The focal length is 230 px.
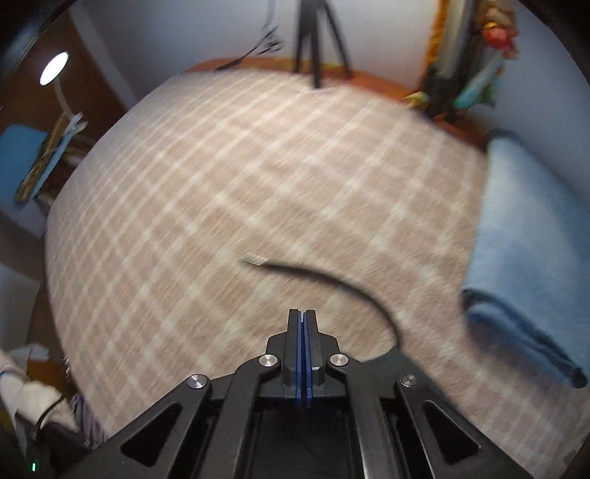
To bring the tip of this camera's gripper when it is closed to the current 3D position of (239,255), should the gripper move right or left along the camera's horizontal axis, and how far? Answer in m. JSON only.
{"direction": "left", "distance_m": 0.048}

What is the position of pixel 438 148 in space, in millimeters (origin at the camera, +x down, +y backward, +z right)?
(-122, -201, 160)

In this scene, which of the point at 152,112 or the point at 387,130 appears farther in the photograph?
the point at 152,112

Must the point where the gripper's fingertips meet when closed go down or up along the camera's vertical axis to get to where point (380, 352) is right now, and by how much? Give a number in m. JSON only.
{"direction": "down", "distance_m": 0.031}

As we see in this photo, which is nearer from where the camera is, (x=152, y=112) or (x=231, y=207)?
(x=231, y=207)

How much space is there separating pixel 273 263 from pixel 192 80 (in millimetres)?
502

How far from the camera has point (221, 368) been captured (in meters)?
0.15

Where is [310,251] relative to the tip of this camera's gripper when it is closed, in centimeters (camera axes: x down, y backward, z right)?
(-3.9, -4.4, 0.9)

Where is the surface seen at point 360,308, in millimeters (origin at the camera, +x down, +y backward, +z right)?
(38, -154, 44)

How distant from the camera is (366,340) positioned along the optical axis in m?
0.14

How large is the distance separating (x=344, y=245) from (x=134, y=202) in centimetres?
25.1

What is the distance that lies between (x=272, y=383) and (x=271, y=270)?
106 mm

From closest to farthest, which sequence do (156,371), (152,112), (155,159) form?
(156,371)
(155,159)
(152,112)

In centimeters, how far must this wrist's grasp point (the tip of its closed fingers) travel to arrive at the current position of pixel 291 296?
3.5

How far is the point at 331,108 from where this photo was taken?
0.24 m

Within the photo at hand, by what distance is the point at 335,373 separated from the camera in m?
0.07

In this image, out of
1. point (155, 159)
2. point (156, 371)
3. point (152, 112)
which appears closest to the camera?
point (156, 371)

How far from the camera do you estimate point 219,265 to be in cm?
17.8

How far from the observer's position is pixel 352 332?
0.15 m

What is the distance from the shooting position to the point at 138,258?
7.60 inches

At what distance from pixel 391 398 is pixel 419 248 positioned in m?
0.13

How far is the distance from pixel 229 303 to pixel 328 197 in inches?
4.67

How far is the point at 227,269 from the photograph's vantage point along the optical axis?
0.578 ft

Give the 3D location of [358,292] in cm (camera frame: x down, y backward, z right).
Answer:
(2.7, -15.8, 4.4)

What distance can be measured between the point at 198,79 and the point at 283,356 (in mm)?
552

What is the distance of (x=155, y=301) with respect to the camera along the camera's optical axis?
174 millimetres

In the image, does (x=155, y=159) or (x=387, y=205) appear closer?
(x=387, y=205)
